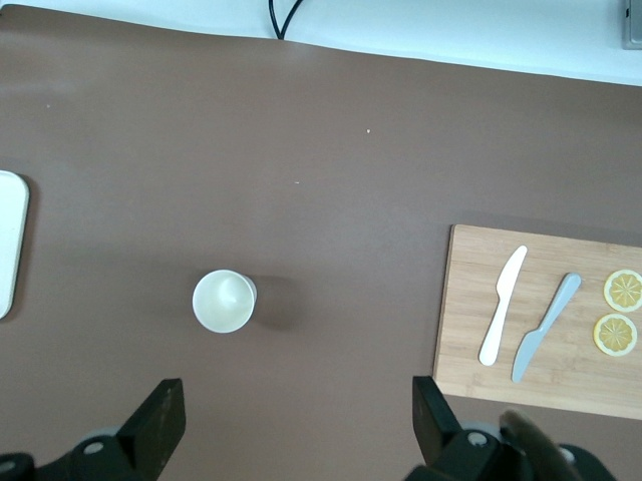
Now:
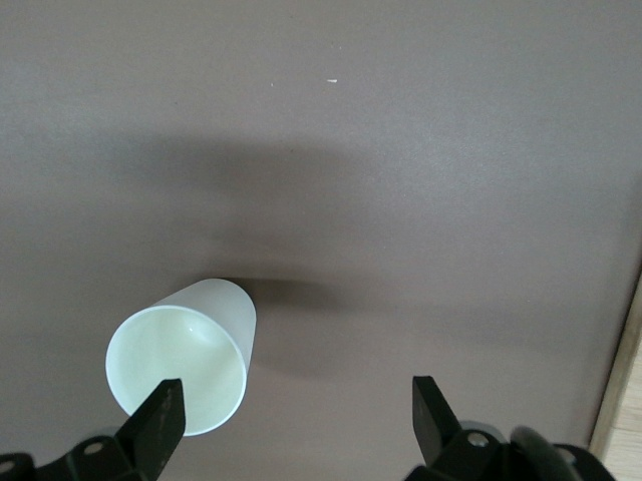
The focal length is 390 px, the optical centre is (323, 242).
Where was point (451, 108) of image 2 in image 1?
[351, 195]
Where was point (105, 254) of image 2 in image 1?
[183, 261]
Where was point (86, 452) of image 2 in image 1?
on the gripper
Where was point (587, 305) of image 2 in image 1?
[423, 289]
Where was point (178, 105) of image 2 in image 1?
[226, 191]
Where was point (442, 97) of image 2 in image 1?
[347, 190]
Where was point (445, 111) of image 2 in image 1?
[348, 196]
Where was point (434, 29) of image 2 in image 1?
[342, 162]
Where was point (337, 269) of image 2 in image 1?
[299, 270]
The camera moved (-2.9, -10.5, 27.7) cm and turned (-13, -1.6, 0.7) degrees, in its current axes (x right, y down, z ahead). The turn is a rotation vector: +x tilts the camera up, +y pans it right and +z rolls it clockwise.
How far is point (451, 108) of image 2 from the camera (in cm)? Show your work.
Same point in image 1: (351, 195)
Lens distortion: small
With the camera's turn undone = (351, 195) rotated by (13, 1.6, -0.7) degrees = (363, 100)
Parallax in x = 363 − 451 = -88 px
Pixels from centre = 363 − 323 = 40 px
Depth = (focal length × move right − pixels from centre × move ahead) ÷ parallax = (390 × (-2.9) − 40 × 27.7) ÷ (-88) = (-1131 − 1108) ÷ (-88) = -2239 ÷ (-88) = 25.4 cm
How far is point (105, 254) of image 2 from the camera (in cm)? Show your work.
Same point in image 1: (183, 261)
Lens distortion: small
With the camera's turn undone = (183, 261) rotated by (13, 1.6, -0.7) degrees = (193, 174)
Parallax in x = 193 − 105 = 88 px
Pixels from centre = 193 − 323 = -130 px
Depth = (focal length × move right − pixels from centre × move ahead) ÷ parallax = (390 × (-2.9) − (-130) × 27.7) ÷ 88 = (-1131 − (-3601)) ÷ 88 = 2470 ÷ 88 = 28.1 cm
